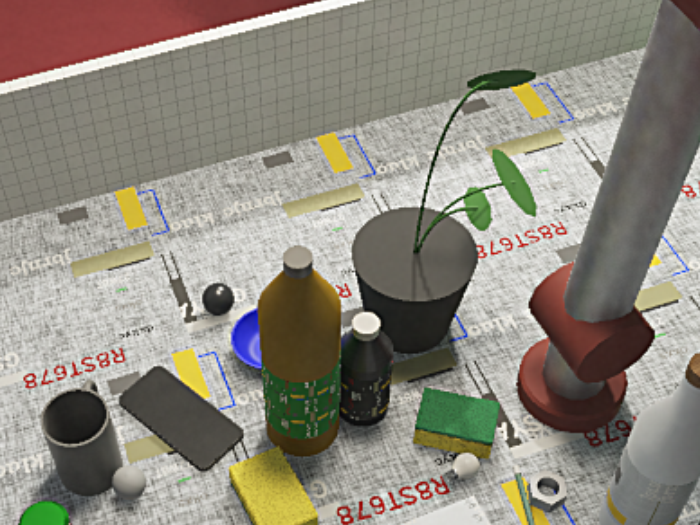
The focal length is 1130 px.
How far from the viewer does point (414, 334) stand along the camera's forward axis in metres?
1.382

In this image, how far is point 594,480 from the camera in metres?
1.316

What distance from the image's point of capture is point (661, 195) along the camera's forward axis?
109.6 centimetres

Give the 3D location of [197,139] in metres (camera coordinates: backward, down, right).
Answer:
(-1.594, -0.174, -0.216)

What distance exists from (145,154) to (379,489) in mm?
594

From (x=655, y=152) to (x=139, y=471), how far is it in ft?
2.129

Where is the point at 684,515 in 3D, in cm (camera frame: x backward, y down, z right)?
(-129.1, 28.1, 36.8)

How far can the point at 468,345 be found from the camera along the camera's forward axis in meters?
1.437

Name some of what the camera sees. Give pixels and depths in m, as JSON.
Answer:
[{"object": "sponge", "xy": [273, 498], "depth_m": 1.253}]

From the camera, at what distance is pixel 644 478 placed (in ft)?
3.783

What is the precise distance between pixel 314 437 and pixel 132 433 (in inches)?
8.91

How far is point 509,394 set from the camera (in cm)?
139.1

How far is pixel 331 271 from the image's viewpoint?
151.2cm

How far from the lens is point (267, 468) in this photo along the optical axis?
127.8 cm
